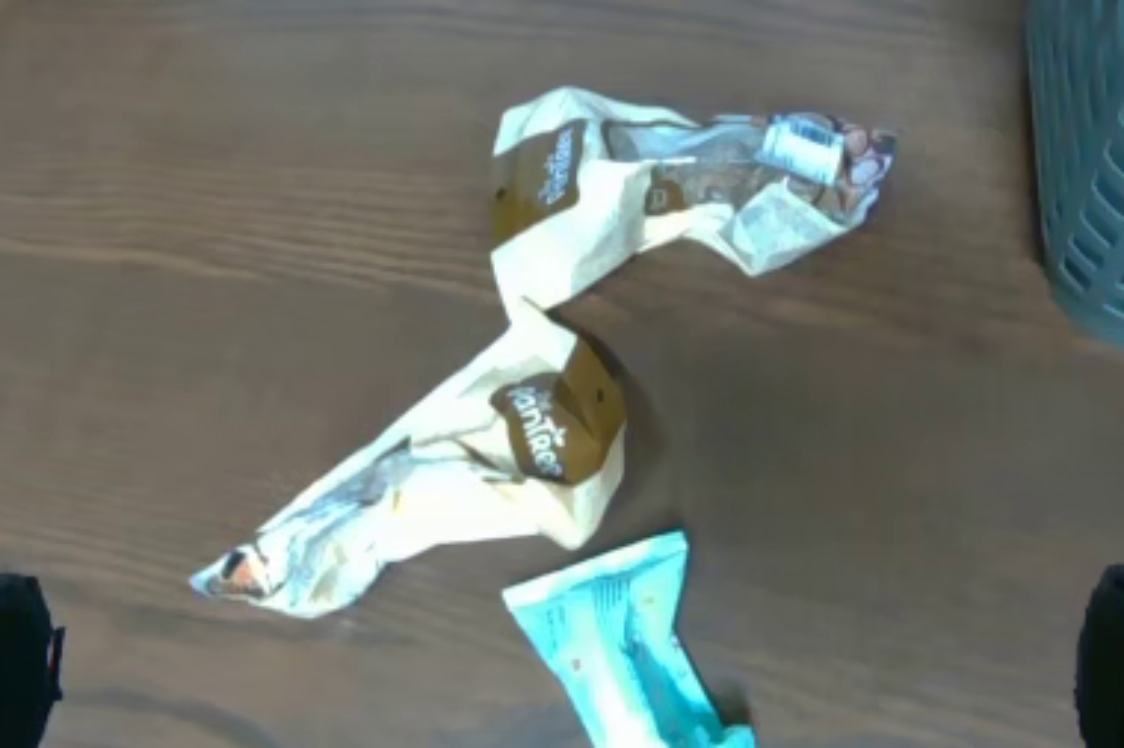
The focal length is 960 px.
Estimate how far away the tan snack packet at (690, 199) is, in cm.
49.9
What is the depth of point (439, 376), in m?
0.52
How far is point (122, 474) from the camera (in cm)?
52.7
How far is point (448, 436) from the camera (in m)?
0.46
